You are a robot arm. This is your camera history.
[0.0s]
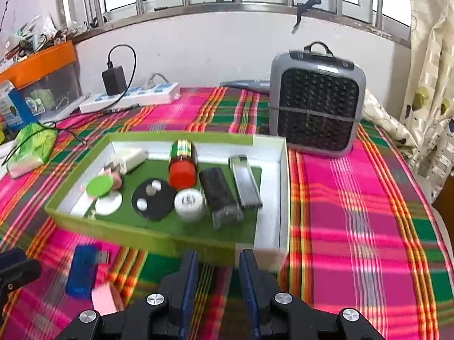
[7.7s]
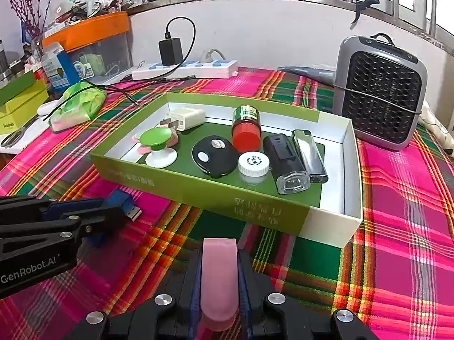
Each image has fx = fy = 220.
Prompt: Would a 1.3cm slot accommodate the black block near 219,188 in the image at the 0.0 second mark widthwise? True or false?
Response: false

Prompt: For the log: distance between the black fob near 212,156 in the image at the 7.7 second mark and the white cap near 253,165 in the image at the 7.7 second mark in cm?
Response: 3.8

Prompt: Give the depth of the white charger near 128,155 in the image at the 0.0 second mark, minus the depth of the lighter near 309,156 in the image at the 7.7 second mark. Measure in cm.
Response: 5.3

